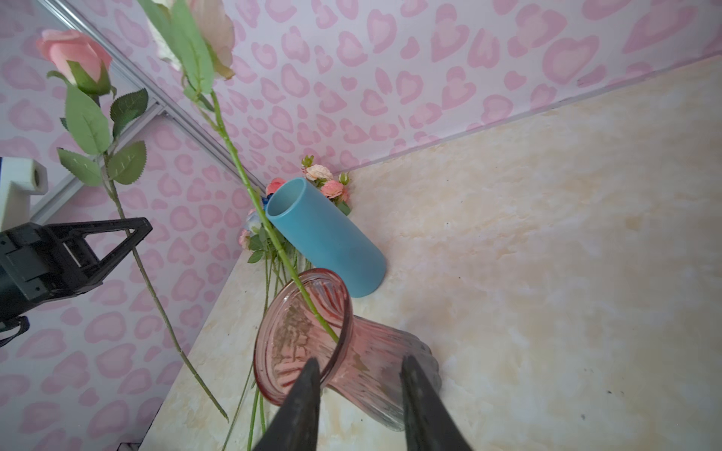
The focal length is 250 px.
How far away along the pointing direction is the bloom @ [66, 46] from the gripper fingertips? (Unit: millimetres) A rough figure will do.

259

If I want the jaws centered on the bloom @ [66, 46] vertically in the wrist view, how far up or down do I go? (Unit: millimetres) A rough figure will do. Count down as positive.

-127

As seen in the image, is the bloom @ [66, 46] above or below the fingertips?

above

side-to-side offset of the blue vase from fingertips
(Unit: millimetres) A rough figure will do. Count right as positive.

-43

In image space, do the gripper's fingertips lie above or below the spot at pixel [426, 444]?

above

